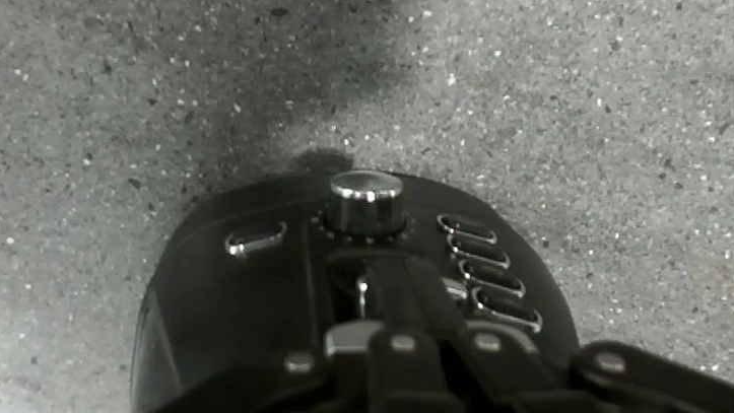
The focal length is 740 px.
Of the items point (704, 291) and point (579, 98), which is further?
point (704, 291)

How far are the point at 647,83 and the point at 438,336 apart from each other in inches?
8.44

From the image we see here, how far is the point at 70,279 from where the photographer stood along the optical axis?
0.973 ft

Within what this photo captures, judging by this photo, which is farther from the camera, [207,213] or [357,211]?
[207,213]

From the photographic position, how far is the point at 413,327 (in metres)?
0.137

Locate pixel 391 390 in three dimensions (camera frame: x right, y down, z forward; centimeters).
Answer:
(0.3, 2.7, 10.9)

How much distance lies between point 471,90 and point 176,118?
11.6 cm

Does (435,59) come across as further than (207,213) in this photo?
Yes

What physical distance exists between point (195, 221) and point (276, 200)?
0.032 meters

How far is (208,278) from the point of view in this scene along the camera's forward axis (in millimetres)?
223

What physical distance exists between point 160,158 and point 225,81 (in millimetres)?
40

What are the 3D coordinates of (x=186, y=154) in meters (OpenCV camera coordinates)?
(-0.071, -0.021, 0.288)

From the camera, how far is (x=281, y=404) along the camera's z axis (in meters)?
0.110

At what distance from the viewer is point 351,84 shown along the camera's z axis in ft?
0.959

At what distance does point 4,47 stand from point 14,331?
12.1 cm

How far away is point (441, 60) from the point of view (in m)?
0.296

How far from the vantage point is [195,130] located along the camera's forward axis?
0.935 ft

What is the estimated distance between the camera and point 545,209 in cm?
32.9

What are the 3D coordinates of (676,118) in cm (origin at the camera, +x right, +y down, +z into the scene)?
(12.3, -3.5, 32.3)

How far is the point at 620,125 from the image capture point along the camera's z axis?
0.320 meters

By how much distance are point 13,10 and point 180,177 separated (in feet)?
0.283

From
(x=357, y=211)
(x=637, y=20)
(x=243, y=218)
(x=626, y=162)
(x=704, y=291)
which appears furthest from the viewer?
(x=704, y=291)

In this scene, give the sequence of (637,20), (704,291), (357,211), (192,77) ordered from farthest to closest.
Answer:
1. (704,291)
2. (637,20)
3. (192,77)
4. (357,211)
